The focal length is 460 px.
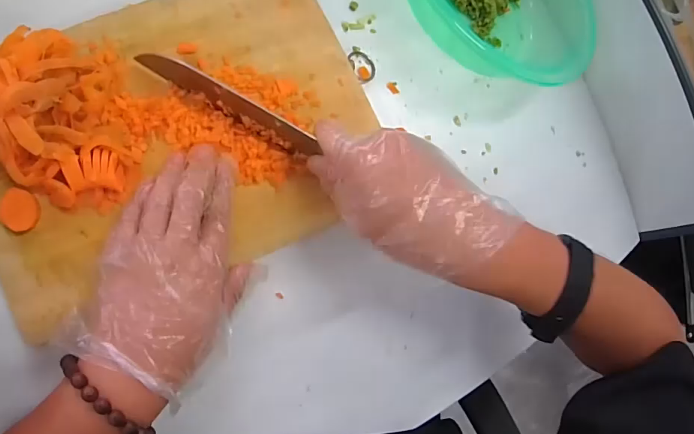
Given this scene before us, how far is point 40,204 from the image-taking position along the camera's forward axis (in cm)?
27.1

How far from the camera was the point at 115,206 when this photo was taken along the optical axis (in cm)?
28.8

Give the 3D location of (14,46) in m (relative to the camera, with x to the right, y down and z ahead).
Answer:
(-0.224, -0.114, 0.239)

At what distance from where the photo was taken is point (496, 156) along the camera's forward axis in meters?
0.43

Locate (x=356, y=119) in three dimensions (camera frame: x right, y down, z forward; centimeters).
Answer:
(0.9, -7.7, 36.3)

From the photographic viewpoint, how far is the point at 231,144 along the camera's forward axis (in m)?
0.31

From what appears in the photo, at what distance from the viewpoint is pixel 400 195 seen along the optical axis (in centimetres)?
27.7

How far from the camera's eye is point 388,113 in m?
0.39

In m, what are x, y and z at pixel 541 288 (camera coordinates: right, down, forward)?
(0.129, 0.049, 0.284)

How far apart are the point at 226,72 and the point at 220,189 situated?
0.10m

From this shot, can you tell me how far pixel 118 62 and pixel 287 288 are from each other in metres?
0.21

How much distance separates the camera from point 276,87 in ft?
1.10

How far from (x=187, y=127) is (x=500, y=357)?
0.35 m

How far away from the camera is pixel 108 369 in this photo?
214 mm

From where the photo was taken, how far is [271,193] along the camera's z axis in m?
0.33
